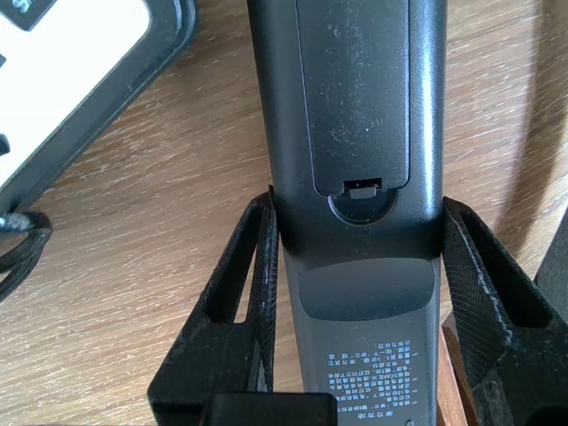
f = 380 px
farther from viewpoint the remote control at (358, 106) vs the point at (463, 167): The point at (463, 167).
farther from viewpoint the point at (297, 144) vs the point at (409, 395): The point at (409, 395).
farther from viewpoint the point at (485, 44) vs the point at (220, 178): The point at (220, 178).
